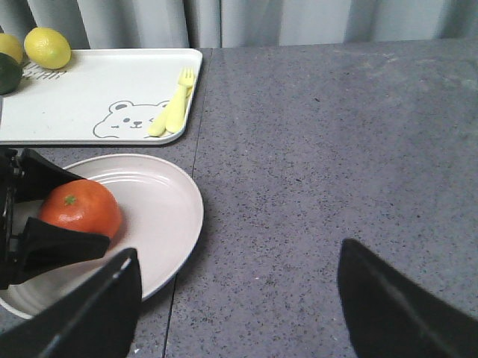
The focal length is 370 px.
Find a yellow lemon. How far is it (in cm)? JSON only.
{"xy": [47, 48], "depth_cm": 59.2}
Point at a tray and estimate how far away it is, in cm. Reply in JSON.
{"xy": [103, 100], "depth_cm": 55.6}
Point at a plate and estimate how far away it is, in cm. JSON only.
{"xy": [158, 198], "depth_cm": 39.7}
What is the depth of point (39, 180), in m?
0.343
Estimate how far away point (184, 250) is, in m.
0.330
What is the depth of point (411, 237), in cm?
34.9
